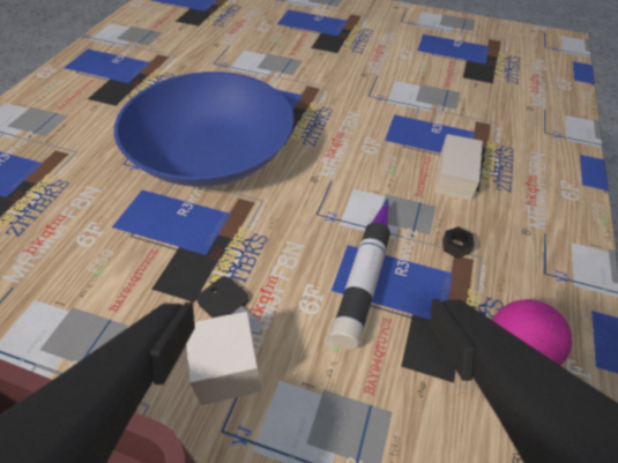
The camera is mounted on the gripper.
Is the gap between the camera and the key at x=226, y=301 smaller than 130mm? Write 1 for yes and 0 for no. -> 0
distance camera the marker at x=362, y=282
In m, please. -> 0.278m
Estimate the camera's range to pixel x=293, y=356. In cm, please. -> 26.4cm
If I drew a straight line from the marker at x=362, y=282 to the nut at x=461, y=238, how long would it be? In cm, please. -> 9.3cm
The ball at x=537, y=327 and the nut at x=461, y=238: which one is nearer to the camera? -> the ball
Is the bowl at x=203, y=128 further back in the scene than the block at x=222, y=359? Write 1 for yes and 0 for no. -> 1
